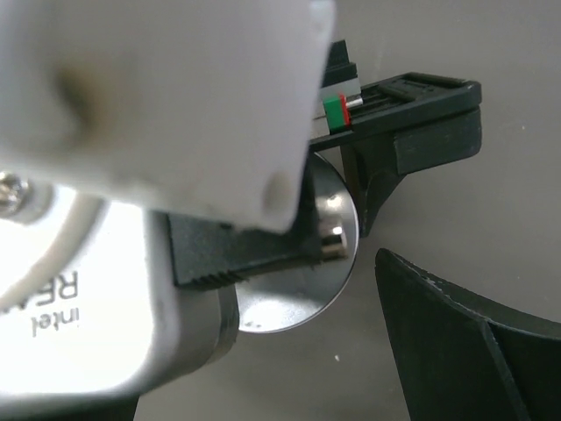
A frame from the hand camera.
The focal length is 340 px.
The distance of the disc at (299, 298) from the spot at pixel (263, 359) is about 8.6 cm.
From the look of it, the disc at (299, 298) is 13.8 cm from the camera.
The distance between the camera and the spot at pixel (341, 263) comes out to 13.7 cm.
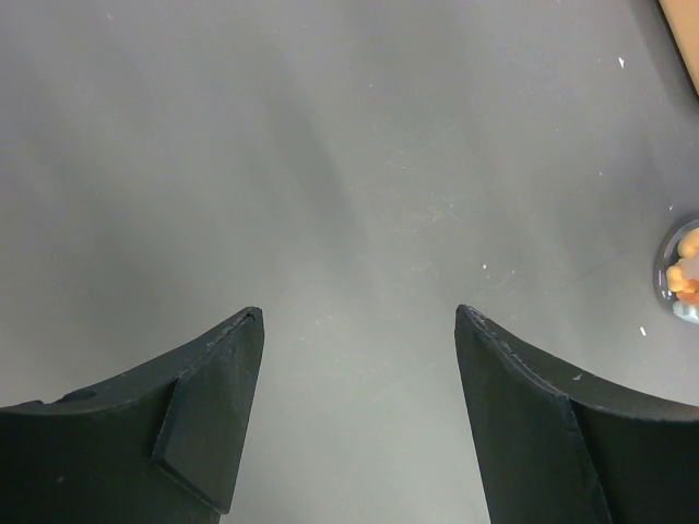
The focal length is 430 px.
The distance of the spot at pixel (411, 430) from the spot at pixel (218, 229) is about 17.2 cm.
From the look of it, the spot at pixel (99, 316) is 21.6 cm from the camera.
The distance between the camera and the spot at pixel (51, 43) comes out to 19.2 cm.
